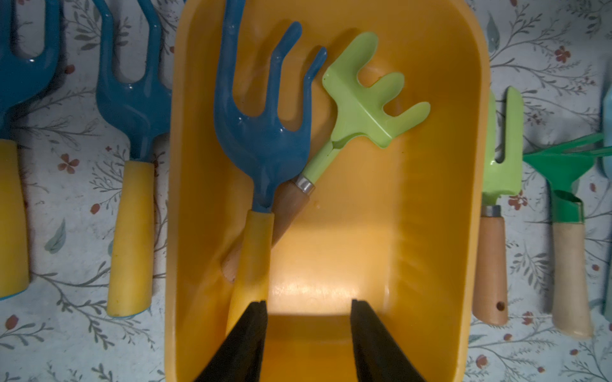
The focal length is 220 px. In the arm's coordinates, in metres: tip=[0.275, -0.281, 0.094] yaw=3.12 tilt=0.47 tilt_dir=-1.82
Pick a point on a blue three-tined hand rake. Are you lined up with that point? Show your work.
Blue three-tined hand rake: at (265, 132)
Spot straight below the gripper: (294, 254)
Offset right in the picture ~ -0.020 m
Offset up in the picture ~ 0.083 m
Picture right, in the arm's axes = (cos(yaw), sin(yaw)) = (cos(3.12), sin(3.12)) = (-1.000, 0.022)
Picture up, in the arm's axes = (-sin(yaw), cos(yaw)) = (-0.022, -1.000)
Move = offset right * picture right + offset up * picture up = -0.020 * (-1.000, 0.022) + 0.083 * (-0.022, -1.000) = (0.018, -0.083) m
Goal = tip + move = (0.275, -0.281) + (0.018, -0.083) = (0.293, -0.364) m
Distance to move = sqrt(0.018**2 + (-0.083)**2) = 0.085 m
Lined up (within 0.02 m)? 0.085 >= 0.02, so no
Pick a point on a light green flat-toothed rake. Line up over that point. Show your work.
Light green flat-toothed rake: at (364, 109)
Spot straight below the gripper: (294, 254)
Offset right in the picture ~ 0.052 m
Offset up in the picture ~ 0.106 m
Picture right, in the arm's axes = (cos(yaw), sin(yaw)) = (cos(3.12), sin(3.12)) = (-1.000, 0.022)
Picture up, in the arm's axes = (-sin(yaw), cos(yaw)) = (-0.022, -1.000)
Move = offset right * picture right + offset up * picture up = 0.052 * (-1.000, 0.022) + 0.106 * (-0.022, -1.000) = (-0.054, -0.105) m
Goal = tip + move = (0.275, -0.281) + (-0.054, -0.105) = (0.221, -0.386) m
Distance to move = sqrt((-0.054)**2 + (-0.105)**2) = 0.118 m
Lined up before moving (within 0.02 m)? 0.118 >= 0.02, so no
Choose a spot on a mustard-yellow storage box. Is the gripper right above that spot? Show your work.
Mustard-yellow storage box: at (446, 165)
Spot straight below the gripper: (294, 254)
Offset right in the picture ~ 0.100 m
Offset up in the picture ~ 0.065 m
Picture right, in the arm's axes = (cos(yaw), sin(yaw)) = (cos(3.12), sin(3.12)) = (-1.000, 0.022)
Picture up, in the arm's axes = (-sin(yaw), cos(yaw)) = (-0.022, -1.000)
Move = offset right * picture right + offset up * picture up = 0.100 * (-1.000, 0.022) + 0.065 * (-0.022, -1.000) = (-0.101, -0.063) m
Goal = tip + move = (0.275, -0.281) + (-0.101, -0.063) = (0.174, -0.344) m
Distance to move = sqrt((-0.101)**2 + (-0.063)**2) = 0.119 m
Lined up (within 0.02 m)? 0.119 >= 0.02, so no
